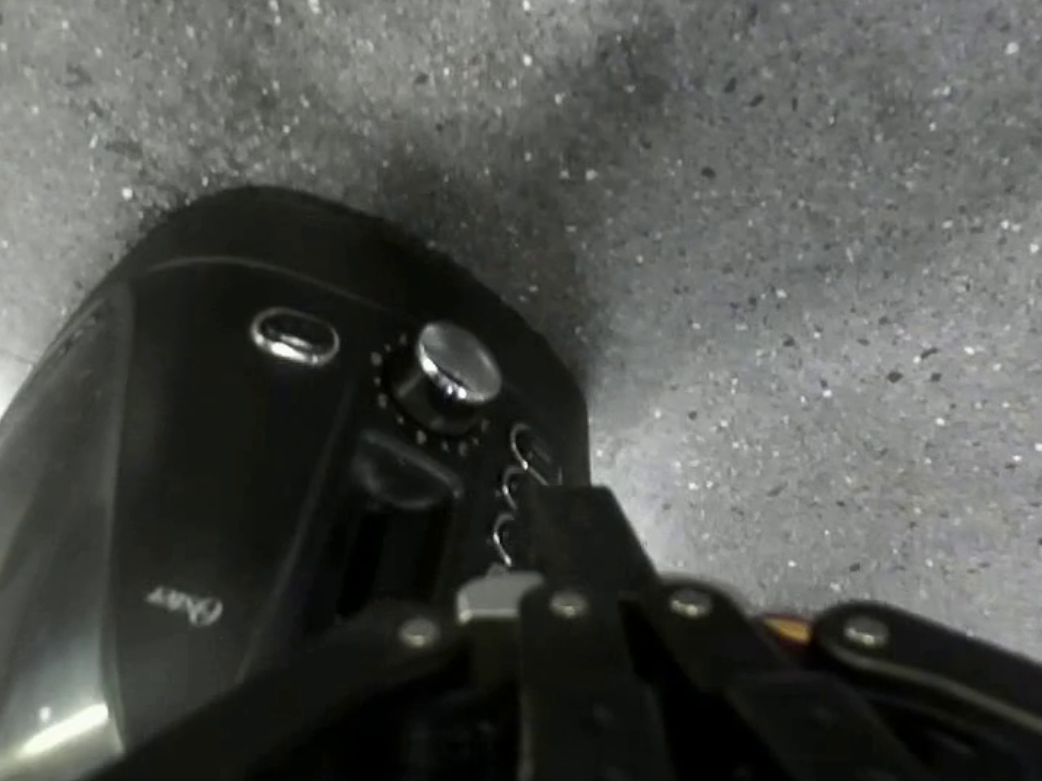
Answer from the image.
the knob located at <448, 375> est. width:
2.5 cm.
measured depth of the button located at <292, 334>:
26.4 cm.
